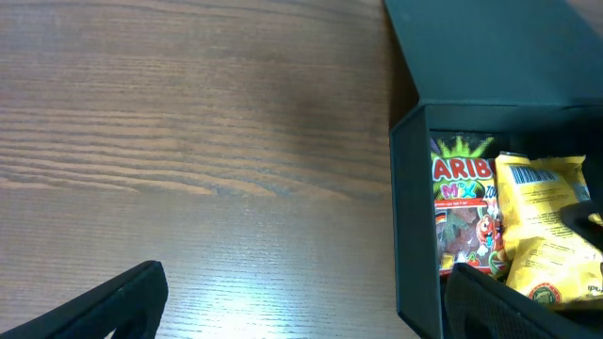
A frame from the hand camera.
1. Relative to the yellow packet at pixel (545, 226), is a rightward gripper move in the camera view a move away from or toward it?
Toward.
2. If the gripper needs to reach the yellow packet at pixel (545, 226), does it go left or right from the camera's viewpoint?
Right.
